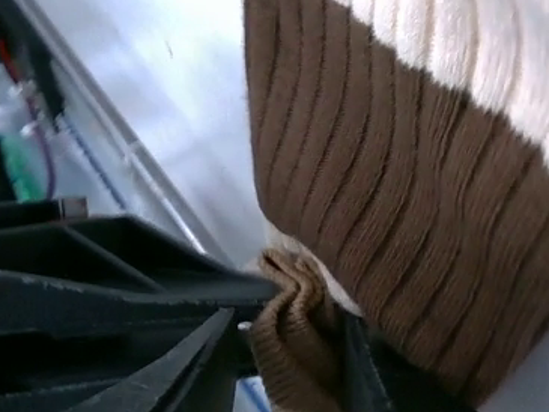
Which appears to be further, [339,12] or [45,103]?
[45,103]

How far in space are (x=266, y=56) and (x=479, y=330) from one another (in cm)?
6.5

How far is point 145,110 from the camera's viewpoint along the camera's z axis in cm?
23.8

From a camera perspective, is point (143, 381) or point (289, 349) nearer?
point (143, 381)

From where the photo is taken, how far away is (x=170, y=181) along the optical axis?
0.26 metres

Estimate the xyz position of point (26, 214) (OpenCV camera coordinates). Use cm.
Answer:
(-8.3, 0.3, 20.4)

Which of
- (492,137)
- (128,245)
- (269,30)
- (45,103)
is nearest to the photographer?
(492,137)

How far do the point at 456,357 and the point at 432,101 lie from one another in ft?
0.14

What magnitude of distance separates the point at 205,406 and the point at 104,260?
76 mm

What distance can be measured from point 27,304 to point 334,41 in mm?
100

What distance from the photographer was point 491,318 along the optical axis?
92 millimetres

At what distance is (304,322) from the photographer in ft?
0.46

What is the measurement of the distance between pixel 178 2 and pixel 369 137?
8.6cm

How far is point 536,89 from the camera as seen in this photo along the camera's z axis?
0.07 m

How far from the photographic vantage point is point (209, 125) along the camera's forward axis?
0.609 feet

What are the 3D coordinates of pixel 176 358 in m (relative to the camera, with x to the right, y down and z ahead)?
(-0.018, 0.028, 0.107)

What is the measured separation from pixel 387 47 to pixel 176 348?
67 millimetres

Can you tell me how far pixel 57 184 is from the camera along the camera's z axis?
0.54 m

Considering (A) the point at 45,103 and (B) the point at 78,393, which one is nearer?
(B) the point at 78,393

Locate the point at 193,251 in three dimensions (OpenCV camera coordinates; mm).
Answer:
(-25, 14, 186)

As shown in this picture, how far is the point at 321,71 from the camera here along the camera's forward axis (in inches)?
4.24

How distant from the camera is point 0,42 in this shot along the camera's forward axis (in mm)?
401

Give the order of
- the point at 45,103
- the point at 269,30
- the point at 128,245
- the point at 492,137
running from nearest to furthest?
the point at 492,137 < the point at 269,30 < the point at 128,245 < the point at 45,103
